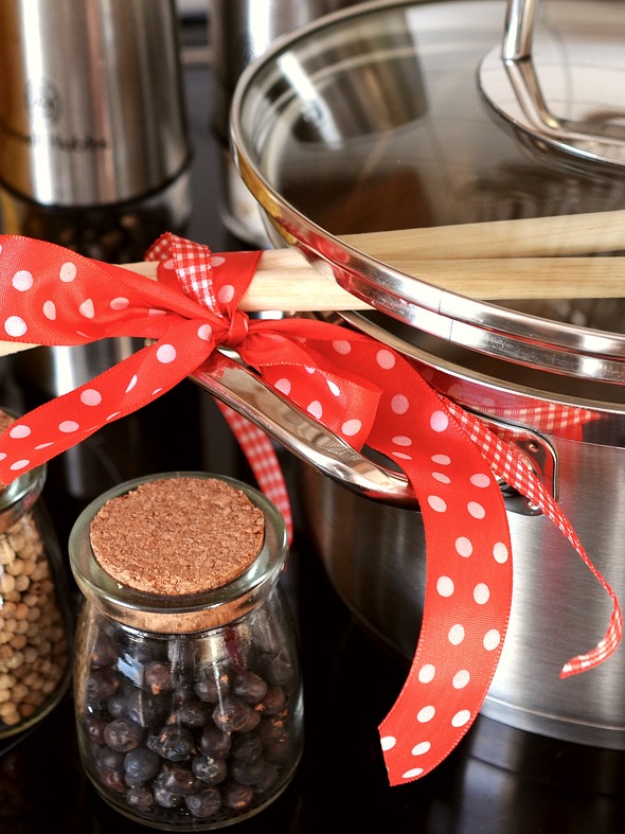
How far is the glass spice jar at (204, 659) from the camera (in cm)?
44.4
